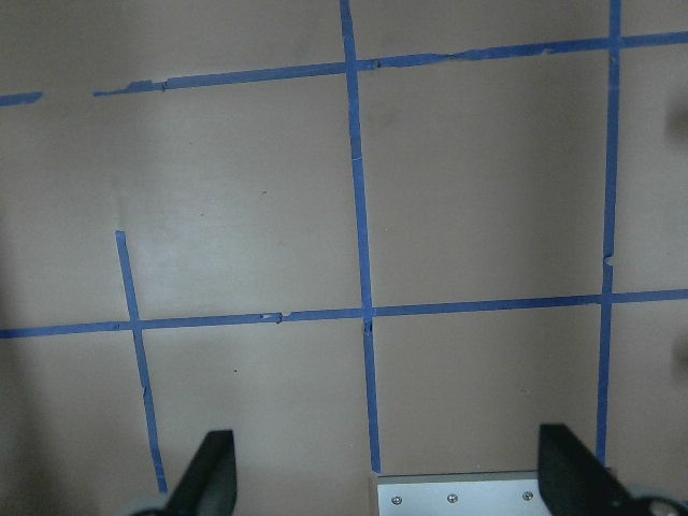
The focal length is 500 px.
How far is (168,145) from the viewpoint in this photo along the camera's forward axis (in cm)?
48.7

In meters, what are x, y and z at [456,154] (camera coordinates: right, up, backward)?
(0.104, 0.099, -0.475)

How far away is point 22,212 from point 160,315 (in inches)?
6.87

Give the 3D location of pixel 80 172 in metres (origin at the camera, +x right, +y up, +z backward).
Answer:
(-0.265, 0.085, -0.497)

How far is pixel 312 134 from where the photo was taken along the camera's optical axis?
0.478 metres

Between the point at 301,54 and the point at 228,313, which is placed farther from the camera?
the point at 228,313

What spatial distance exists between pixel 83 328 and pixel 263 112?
30.0 centimetres

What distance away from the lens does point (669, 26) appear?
1.447 feet

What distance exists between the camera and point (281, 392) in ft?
1.766

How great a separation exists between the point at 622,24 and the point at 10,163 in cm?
59.8

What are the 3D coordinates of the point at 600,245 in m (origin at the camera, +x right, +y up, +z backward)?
(0.247, 0.012, -0.487)

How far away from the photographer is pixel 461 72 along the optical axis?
0.459 metres

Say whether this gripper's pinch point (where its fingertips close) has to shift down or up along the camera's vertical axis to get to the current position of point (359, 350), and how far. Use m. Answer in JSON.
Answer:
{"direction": "down", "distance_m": 0.040}

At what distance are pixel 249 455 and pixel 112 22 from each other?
1.520ft

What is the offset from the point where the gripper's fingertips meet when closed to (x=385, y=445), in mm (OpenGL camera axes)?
(31, -147, -385)

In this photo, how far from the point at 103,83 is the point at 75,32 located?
51 millimetres

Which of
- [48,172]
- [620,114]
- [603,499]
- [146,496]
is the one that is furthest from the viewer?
[146,496]

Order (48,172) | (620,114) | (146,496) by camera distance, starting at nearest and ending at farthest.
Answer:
(620,114) → (48,172) → (146,496)

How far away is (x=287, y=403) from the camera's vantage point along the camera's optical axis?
1.774 ft

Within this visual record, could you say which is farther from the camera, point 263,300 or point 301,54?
point 263,300

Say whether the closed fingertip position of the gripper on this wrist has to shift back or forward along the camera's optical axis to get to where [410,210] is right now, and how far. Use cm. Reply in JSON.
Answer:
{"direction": "forward", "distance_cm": 32.9}

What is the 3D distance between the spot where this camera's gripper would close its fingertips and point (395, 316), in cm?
35.5

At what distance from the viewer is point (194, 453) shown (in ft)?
1.838

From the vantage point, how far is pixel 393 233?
0.495 m

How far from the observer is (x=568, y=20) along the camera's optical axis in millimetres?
445

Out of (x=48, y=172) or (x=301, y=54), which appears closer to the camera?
(x=301, y=54)

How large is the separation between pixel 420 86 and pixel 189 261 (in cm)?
28.5
